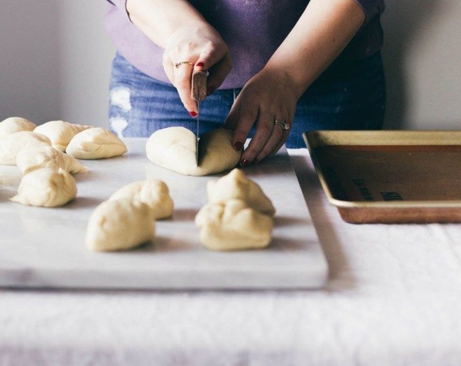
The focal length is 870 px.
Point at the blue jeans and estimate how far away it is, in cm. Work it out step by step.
Location: (314, 108)
Opposite edges: (109, 108), (383, 98)
Size in pixels = √((383 − 109)² + (108 − 98)²) = 274 px
Actual size ≈ 45.8 cm
Distance from the camera = focal length × actual size / size in pixels = 870 × 45.8 / 274 = 145.4 cm
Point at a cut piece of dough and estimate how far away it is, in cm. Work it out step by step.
Location: (185, 150)
Opposite edges: (145, 147), (240, 155)
Size in pixels = √((240 − 145)² + (155 − 147)²) = 95 px
Actual size ≈ 11.8 cm
Distance from the camera = focal length × actual size / size in pixels = 870 × 11.8 / 95 = 108.1 cm
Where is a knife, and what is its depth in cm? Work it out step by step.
Location: (198, 97)
Opposite edges: (196, 165), (199, 71)
Size in pixels = √((199 − 196)² + (165 − 71)²) = 94 px
Actual size ≈ 11.0 cm
Distance from the camera = focal length × actual size / size in pixels = 870 × 11.0 / 94 = 101.8 cm
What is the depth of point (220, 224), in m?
0.849
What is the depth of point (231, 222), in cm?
84.8
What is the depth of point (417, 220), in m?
0.945
